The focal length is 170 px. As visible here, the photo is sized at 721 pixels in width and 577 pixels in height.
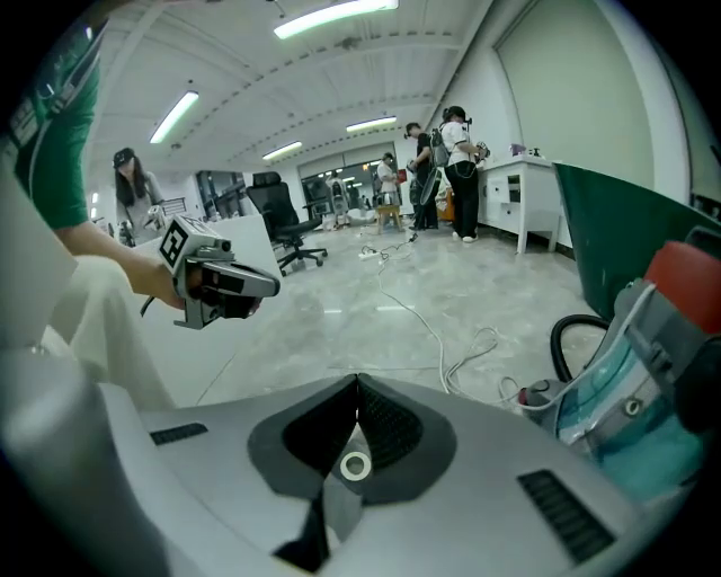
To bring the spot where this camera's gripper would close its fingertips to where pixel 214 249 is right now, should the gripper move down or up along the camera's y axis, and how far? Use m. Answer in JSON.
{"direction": "up", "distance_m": 0.114}

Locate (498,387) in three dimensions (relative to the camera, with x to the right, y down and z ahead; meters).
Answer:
(0.367, 0.253, 0.343)

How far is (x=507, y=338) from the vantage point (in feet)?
1.541

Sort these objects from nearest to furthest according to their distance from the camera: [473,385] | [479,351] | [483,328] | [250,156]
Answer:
[473,385] → [479,351] → [483,328] → [250,156]

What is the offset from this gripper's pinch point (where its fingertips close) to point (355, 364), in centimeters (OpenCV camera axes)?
(-0.8, 18.3, 42.2)

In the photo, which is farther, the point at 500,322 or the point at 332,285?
the point at 332,285

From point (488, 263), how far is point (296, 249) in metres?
1.784

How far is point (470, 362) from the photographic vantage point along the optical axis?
438 mm

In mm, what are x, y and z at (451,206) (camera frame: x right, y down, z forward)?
(1336, -1249, 2178)

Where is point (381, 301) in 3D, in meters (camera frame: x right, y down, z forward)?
(0.107, 0.049, 0.852)

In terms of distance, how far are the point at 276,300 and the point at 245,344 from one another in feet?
1.145

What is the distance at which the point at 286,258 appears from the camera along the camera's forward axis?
5.558 ft

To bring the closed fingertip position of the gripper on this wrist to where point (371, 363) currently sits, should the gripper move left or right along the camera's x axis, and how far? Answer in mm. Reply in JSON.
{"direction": "right", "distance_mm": 42}

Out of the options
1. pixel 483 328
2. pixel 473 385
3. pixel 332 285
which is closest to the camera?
pixel 473 385

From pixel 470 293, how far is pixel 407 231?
2.055 metres

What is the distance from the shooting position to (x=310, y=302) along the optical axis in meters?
0.985

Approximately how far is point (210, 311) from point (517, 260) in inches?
63.07

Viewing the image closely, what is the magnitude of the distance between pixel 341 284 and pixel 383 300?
0.385 meters

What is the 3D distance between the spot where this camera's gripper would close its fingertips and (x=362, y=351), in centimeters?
49.5

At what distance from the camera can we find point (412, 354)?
0.521m

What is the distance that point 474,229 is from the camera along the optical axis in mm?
1532

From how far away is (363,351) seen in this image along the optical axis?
1.888 feet

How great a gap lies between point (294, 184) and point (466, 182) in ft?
16.295

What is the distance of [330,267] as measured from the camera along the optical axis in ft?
5.031

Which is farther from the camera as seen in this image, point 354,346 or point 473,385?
point 354,346

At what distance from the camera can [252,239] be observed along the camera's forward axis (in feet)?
2.759

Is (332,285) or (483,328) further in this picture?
(332,285)
